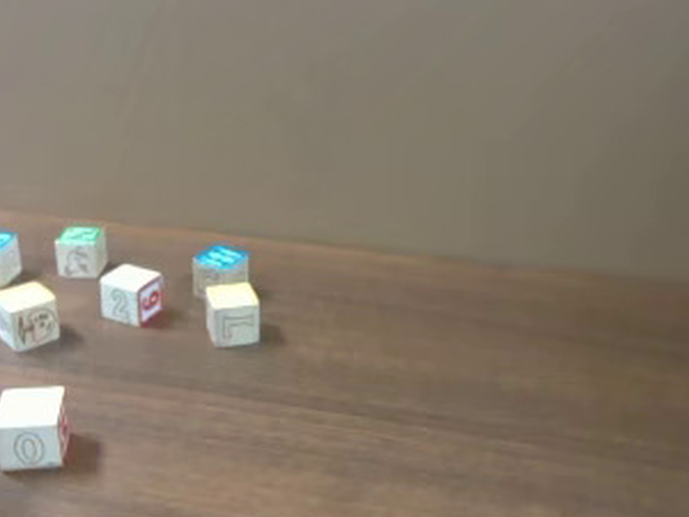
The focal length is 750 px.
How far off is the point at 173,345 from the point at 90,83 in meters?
0.266

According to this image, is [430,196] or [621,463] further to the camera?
[430,196]

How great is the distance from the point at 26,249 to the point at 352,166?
0.899 ft

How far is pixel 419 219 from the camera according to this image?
2.065 feet

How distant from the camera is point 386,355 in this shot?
19.21 inches

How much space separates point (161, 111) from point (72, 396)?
281 mm

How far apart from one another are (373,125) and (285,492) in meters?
0.328

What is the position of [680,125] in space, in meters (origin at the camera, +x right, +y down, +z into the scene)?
(0.257, -0.101, 0.566)

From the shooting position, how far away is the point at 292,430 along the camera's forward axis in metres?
0.410

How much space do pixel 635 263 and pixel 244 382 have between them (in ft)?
1.155

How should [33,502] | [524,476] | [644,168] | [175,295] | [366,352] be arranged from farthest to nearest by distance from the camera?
[644,168]
[175,295]
[366,352]
[524,476]
[33,502]

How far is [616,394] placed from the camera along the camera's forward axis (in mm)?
460

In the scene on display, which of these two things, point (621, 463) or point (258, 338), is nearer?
point (621, 463)

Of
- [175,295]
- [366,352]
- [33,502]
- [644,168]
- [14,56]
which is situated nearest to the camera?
[33,502]

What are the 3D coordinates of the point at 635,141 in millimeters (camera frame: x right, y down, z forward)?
(225, -91, 575)

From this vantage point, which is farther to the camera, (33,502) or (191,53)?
(191,53)

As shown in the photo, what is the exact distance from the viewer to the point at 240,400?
432 millimetres

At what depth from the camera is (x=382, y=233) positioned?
2.099 ft

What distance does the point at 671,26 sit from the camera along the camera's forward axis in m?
0.538

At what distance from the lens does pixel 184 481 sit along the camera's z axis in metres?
0.369

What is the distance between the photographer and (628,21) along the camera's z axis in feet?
1.775

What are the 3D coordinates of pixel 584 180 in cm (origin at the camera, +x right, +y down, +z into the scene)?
(19.2, -6.2, 59.4)

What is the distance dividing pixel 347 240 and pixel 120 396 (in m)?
0.271
